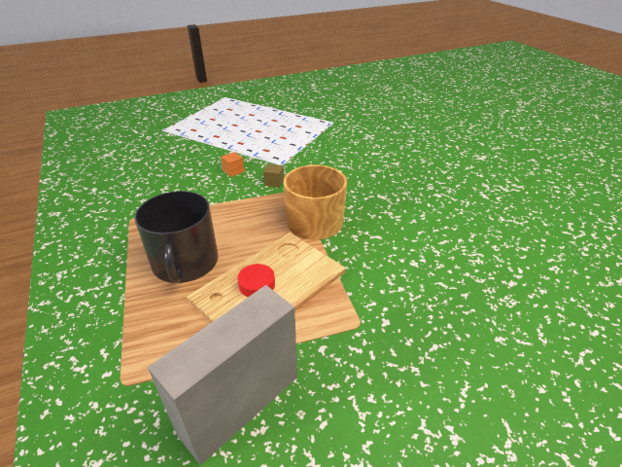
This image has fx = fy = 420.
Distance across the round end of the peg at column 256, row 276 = 1.8 in
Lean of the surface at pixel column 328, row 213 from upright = 2°
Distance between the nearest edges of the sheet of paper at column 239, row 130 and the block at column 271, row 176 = 1.7 in
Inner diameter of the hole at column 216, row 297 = 0.6 in
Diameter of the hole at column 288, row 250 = 1.1 in
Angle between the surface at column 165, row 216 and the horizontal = 90°
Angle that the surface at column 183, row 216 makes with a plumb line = 0°
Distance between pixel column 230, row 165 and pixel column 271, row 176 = 3.2 in
